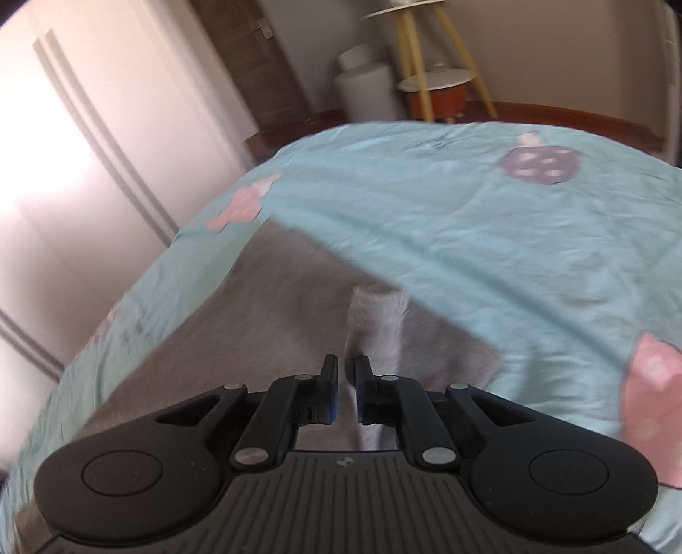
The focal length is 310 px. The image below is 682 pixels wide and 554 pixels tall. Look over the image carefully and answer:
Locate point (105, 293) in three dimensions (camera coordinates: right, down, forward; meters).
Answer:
(-0.989, 0.033, 1.072)

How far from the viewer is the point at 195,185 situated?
125.5 centimetres

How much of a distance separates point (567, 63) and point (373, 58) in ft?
3.593

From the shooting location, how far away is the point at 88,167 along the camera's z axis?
2.877 feet

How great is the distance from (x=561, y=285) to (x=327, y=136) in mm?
490

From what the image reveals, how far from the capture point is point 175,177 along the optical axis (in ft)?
3.862

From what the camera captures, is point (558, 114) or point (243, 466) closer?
point (243, 466)

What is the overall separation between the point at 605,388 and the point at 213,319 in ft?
1.094

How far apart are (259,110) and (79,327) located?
221.6cm

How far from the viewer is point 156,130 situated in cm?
103.7

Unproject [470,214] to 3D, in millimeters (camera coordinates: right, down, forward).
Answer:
(121, -66, 276)

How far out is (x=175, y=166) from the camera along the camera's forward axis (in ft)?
3.799

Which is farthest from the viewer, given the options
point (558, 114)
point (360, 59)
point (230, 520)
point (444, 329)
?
point (360, 59)

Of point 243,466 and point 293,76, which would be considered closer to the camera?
point 243,466

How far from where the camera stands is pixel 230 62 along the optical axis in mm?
2047

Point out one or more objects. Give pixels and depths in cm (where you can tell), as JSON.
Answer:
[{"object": "grey fabric", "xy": [377, 328]}, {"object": "white cylinder", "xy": [367, 90], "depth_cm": 144.5}, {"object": "wooden-legged stand", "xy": [431, 81]}, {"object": "pants", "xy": [264, 307], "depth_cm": 28.5}, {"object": "sheet", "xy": [469, 222], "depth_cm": 27.1}]

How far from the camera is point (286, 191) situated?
1.417 ft

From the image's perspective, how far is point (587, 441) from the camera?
49 millimetres
